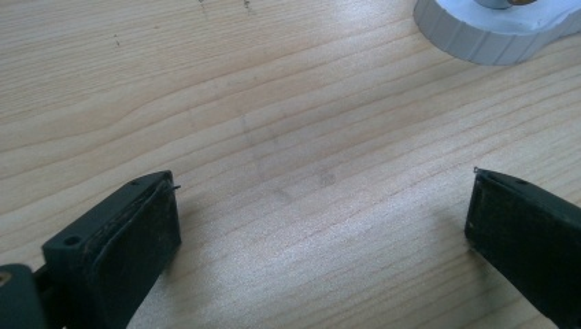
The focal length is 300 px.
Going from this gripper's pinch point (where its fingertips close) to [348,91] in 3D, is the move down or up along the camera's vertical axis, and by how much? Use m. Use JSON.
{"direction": "up", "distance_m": 0.036}

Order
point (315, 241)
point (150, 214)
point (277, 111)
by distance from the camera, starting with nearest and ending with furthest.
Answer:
point (150, 214) → point (315, 241) → point (277, 111)

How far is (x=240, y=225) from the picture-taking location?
9.7cm

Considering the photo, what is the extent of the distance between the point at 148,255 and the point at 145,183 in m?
0.018

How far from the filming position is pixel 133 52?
5.17 inches

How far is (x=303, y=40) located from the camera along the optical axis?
135mm

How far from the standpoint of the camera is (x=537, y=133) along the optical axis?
4.43 inches

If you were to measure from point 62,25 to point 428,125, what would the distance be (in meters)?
0.171

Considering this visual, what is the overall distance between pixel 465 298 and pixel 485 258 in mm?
14

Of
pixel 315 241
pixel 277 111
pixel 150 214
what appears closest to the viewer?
pixel 150 214

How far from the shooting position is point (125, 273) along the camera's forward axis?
61mm

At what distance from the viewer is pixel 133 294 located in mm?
65

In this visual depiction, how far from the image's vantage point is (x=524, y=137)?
112 mm

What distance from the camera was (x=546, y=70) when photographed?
12.6 centimetres

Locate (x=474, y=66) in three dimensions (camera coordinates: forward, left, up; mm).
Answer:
(127, -80, 42)

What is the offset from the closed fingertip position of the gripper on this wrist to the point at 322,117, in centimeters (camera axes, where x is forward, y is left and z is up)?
(0.3, -0.2, 2.5)

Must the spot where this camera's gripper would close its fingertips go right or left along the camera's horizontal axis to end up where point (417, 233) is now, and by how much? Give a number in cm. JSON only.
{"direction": "right", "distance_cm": 3.1}

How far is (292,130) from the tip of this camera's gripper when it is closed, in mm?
21

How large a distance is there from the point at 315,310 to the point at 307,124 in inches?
2.54

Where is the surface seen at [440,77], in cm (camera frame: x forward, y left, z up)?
(12.5, -6.4, 3.7)

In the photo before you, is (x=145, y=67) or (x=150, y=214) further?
(x=145, y=67)

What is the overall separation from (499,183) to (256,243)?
0.229 ft

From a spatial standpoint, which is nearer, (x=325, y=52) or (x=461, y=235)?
(x=461, y=235)

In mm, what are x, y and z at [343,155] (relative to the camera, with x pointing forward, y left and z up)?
(108, -20, 3)

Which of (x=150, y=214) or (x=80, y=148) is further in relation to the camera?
(x=80, y=148)

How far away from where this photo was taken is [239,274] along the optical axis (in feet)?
0.296
